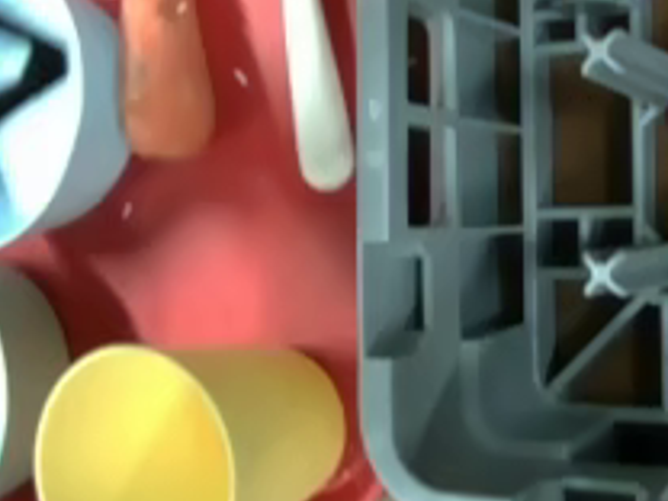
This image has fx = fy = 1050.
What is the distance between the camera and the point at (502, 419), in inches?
12.0 inches
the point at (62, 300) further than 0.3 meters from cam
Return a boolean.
true
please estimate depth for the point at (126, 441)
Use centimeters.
37.3 centimeters
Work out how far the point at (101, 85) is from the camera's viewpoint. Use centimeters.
39.5 centimeters
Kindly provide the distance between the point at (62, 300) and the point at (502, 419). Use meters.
0.223 meters
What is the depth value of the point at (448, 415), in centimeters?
28.3 centimeters
